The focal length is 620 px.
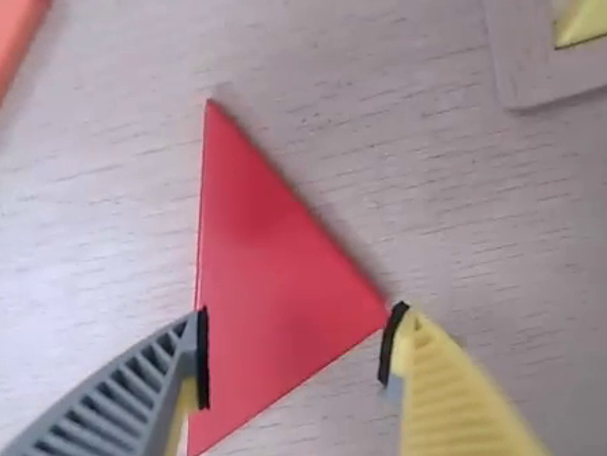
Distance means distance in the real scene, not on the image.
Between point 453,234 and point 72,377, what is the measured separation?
105mm

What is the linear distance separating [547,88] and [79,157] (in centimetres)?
10.4

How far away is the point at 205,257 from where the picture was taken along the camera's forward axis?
5.83 inches

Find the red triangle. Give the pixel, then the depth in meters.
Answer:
(268, 261), 0.149 meters

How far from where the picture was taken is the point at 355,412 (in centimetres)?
17.0

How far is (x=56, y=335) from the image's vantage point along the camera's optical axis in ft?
0.513

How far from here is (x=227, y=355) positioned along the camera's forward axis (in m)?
0.156

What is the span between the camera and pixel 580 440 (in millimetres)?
178

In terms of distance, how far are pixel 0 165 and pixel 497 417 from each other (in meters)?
0.118

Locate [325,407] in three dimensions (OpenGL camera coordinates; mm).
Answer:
(6, -49, -169)

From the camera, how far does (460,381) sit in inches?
4.35

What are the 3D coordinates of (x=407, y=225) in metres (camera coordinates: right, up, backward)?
(0.025, 0.000, -0.153)

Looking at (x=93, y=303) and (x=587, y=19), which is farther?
(x=93, y=303)

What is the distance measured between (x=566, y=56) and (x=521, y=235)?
1.67 inches

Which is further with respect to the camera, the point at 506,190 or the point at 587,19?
the point at 506,190

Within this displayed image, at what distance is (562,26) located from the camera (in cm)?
13.2

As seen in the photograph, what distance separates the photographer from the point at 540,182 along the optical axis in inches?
5.98
